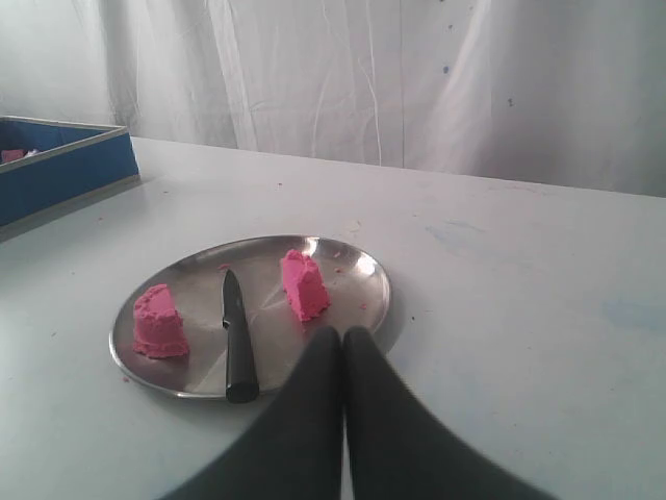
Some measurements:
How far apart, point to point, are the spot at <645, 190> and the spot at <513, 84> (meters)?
Around 0.226 m, point to point.
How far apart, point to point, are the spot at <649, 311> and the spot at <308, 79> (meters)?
Around 0.667 m, point to point.
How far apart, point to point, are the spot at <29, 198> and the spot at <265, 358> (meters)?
Around 0.497 m, point to point.
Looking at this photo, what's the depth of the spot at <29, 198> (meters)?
Around 0.717 m.
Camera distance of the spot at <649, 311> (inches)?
The camera is 16.6 in from the spot at <649, 311>.
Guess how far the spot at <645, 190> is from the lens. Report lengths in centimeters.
Roughly 69.6 cm from the viewpoint.
